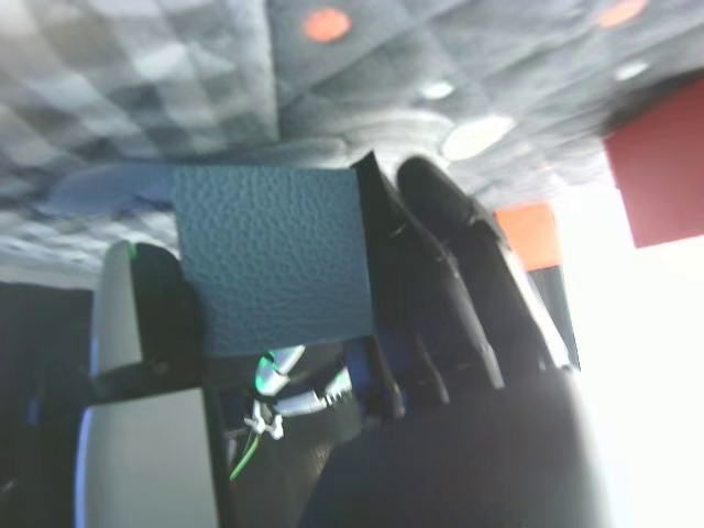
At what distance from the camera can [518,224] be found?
12.75 inches

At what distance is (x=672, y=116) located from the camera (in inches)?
5.26

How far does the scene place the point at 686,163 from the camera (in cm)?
13.3
